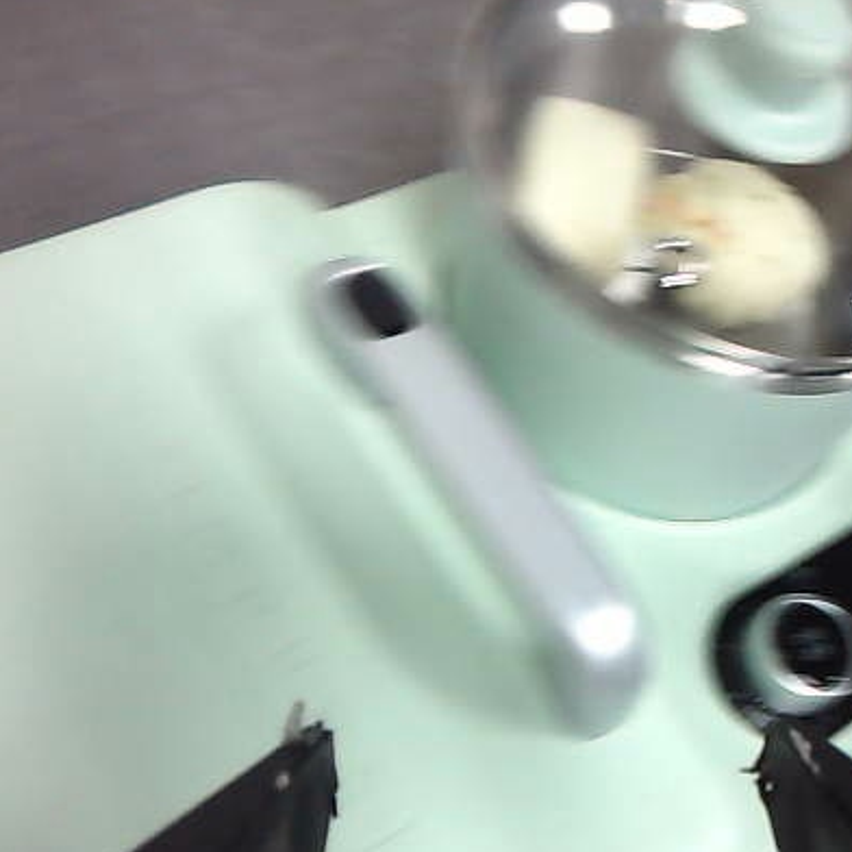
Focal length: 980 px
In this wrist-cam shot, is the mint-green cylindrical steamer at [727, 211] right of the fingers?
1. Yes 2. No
1
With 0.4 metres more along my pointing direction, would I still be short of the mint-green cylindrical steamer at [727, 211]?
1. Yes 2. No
2
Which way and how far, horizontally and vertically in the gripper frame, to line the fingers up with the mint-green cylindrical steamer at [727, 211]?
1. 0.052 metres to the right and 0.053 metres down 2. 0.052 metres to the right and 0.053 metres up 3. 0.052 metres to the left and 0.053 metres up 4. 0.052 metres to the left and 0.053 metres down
2
